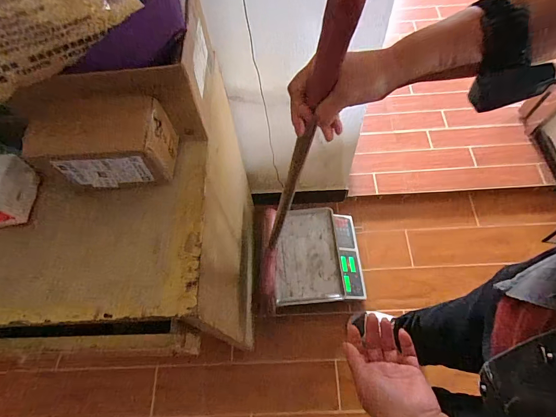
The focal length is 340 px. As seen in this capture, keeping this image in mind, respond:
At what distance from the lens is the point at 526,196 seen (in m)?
1.358

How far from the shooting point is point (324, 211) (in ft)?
4.190

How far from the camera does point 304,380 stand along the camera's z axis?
44.43 inches

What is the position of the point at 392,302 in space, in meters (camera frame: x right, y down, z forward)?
(0.411, 0.335, 1.226)

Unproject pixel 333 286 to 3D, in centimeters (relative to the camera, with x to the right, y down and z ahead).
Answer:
(18.7, 26.6, 116.1)

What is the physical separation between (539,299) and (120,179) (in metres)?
0.571

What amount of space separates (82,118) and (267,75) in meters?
0.469

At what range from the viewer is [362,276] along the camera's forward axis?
1237mm

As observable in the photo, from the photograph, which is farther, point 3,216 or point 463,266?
point 463,266

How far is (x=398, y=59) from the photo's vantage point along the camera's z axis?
34.6cm

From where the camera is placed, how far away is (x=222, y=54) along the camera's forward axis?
0.793m

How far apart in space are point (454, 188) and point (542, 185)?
332 mm

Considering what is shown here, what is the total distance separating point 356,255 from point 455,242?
0.397 m

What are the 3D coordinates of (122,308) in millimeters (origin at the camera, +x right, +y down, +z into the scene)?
(-227, 146, 499)

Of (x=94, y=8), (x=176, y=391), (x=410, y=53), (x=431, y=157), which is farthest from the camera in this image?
(x=431, y=157)

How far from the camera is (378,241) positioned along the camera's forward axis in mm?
1314

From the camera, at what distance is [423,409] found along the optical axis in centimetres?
34.9

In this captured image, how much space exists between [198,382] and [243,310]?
0.345 metres

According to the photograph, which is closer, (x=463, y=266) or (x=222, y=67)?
(x=222, y=67)

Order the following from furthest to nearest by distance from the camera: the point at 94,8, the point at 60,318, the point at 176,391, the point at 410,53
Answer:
1. the point at 176,391
2. the point at 60,318
3. the point at 94,8
4. the point at 410,53

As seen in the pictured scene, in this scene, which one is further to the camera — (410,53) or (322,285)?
(322,285)

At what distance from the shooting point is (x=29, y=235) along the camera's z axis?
0.559 meters

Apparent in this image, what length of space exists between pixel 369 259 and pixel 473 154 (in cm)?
65.7
